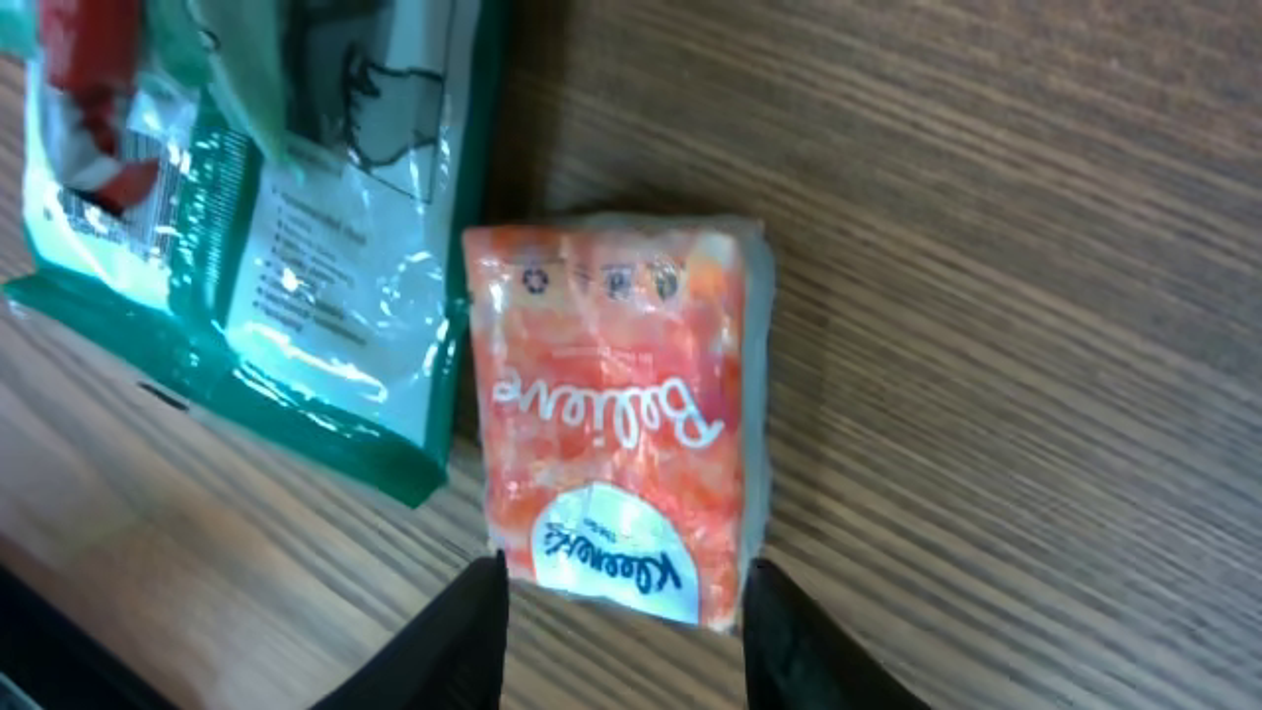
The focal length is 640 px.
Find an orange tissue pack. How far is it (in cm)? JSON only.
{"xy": [620, 316], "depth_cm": 10.6}
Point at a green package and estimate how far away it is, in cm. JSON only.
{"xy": [269, 286], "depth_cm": 15.4}
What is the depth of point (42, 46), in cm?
10.5
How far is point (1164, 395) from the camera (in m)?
0.104
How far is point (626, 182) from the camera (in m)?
0.129
